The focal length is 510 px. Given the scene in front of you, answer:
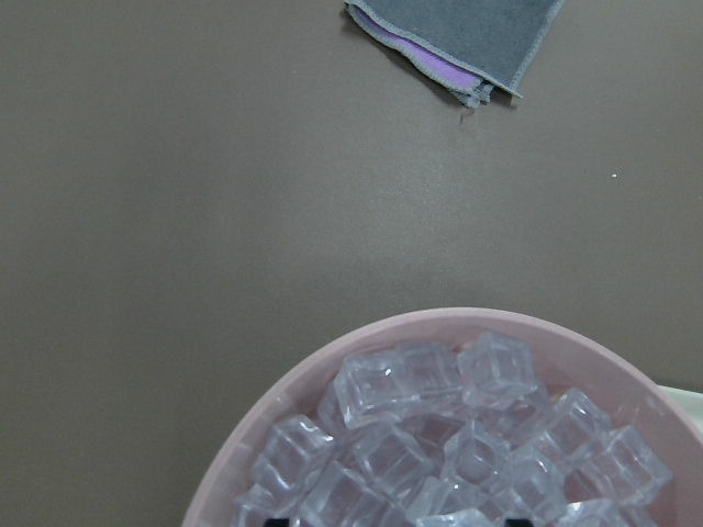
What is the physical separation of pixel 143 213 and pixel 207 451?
0.451ft

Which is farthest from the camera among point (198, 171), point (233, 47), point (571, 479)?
point (233, 47)

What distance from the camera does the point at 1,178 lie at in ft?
0.94

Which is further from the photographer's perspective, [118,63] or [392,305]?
[118,63]

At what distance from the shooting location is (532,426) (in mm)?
206

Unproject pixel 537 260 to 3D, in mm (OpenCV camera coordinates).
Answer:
(115, -1, 316)

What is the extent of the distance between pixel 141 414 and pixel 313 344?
0.09 m

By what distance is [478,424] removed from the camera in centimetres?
20.9

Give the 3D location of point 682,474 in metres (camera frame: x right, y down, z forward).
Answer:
(0.126, 0.081, 0.193)

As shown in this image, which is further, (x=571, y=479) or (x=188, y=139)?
(x=188, y=139)

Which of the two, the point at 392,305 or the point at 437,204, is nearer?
the point at 392,305

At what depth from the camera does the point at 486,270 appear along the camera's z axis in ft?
1.01

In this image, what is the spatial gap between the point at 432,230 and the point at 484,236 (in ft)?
0.11

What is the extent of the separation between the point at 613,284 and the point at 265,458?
241 millimetres

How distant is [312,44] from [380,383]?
0.26 m

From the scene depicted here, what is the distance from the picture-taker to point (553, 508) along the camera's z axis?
0.20 m

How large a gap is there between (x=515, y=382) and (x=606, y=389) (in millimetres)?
38

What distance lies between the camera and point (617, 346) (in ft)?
0.99

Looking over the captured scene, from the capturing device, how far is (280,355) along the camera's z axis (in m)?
0.28

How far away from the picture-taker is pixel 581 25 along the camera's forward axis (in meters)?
0.39

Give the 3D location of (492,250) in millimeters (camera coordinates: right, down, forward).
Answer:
(87, -7, 314)

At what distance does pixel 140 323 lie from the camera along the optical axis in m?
0.27

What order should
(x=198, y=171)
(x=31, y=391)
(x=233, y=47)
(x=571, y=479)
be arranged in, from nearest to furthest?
(x=571, y=479) → (x=31, y=391) → (x=198, y=171) → (x=233, y=47)
